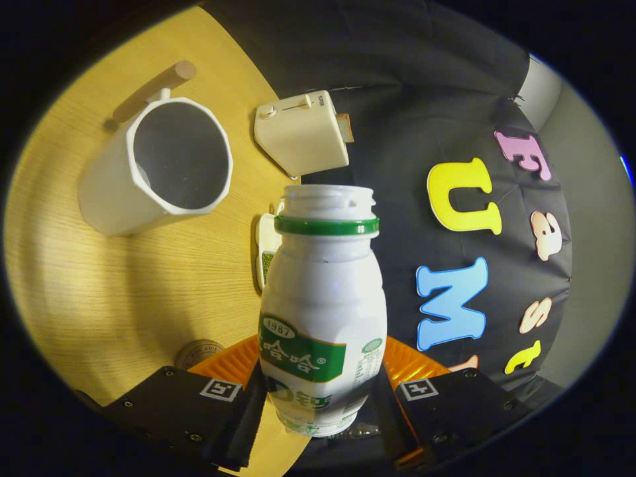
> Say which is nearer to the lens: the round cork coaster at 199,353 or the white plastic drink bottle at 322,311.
The white plastic drink bottle.
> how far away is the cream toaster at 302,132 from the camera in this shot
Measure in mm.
Around 457mm.
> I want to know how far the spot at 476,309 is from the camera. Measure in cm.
Its depth is about 61.1cm.
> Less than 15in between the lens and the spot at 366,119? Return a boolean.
false
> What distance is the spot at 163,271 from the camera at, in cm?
20.6cm from the camera.
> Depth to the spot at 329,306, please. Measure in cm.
7.2cm from the camera.
